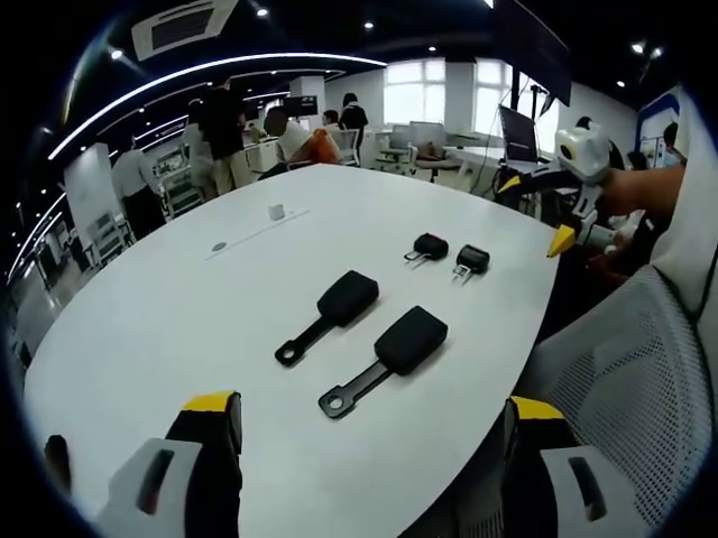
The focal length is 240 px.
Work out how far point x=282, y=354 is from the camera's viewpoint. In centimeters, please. It's 25.0 centimeters away.
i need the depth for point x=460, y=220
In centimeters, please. Close to 52.7 centimeters.
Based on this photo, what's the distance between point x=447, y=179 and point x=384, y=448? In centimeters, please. 268.9 centimeters
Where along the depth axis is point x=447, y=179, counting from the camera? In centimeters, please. The depth is 236.4 centimeters.
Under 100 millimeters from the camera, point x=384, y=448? No
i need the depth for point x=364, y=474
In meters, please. 0.157 meters, roughly.
